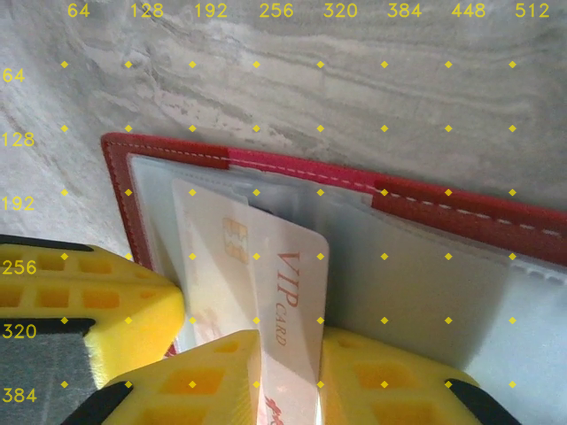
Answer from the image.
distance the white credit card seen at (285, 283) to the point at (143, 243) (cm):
7.7
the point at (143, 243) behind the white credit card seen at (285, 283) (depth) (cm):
5.2
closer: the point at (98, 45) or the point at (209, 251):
point at (209, 251)
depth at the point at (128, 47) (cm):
11.3
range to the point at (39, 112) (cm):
18.4
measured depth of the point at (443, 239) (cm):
6.3
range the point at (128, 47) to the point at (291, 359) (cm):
10.9
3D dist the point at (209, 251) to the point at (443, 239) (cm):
6.5
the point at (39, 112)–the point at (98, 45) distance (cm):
8.8
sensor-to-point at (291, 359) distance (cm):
9.2
